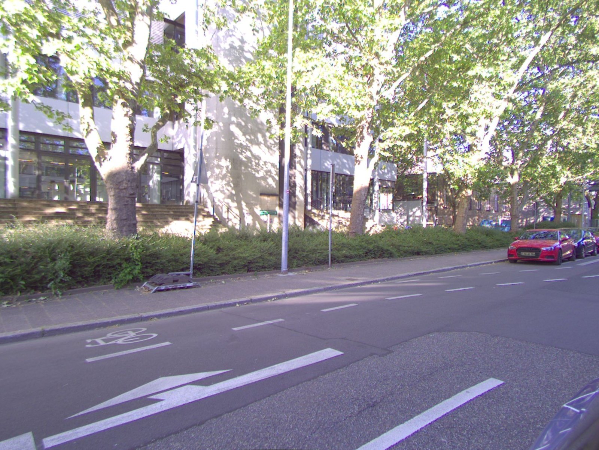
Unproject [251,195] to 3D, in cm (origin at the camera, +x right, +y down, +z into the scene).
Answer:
(-259, -154, 1977)

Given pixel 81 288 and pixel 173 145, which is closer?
pixel 81 288

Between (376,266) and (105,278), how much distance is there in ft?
27.3

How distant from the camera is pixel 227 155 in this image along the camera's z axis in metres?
18.9

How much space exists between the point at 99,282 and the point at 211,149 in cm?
1243

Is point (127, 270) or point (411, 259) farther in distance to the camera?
point (411, 259)

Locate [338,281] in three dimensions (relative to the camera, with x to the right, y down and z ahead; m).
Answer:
(1.00, 1.40, 9.64)

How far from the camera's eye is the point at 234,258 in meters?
9.88

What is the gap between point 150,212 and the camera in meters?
15.8

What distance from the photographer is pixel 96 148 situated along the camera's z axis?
8.31 meters

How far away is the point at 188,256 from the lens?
8902 mm

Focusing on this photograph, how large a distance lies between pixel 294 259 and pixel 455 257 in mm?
8208

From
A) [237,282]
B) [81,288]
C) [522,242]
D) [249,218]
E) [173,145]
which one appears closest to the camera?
[81,288]

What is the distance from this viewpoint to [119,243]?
7.98 meters

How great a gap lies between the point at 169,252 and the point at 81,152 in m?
21.4

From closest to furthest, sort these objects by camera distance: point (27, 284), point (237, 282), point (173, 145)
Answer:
point (27, 284) → point (237, 282) → point (173, 145)

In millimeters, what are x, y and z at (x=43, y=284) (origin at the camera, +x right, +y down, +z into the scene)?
(-4876, 1083, 6799)

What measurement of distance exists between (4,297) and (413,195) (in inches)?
1574

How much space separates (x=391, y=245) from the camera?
1558 cm

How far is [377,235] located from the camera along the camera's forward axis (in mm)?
14686

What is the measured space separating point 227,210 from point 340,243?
304 inches

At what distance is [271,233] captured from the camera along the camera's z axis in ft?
39.5

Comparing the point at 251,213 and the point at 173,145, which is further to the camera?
the point at 173,145
